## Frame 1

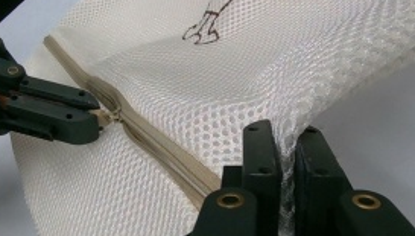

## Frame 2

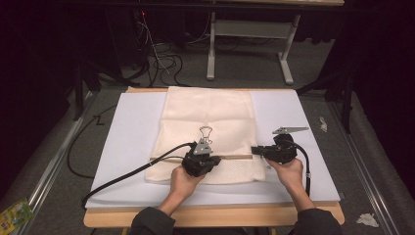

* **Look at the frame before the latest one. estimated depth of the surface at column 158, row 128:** 17 cm
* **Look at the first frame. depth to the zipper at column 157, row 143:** 17 cm
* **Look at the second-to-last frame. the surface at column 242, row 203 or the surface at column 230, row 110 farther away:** The surface at column 230, row 110
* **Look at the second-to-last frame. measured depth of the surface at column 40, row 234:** 20 cm
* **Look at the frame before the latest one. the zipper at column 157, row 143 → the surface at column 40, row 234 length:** 10 cm
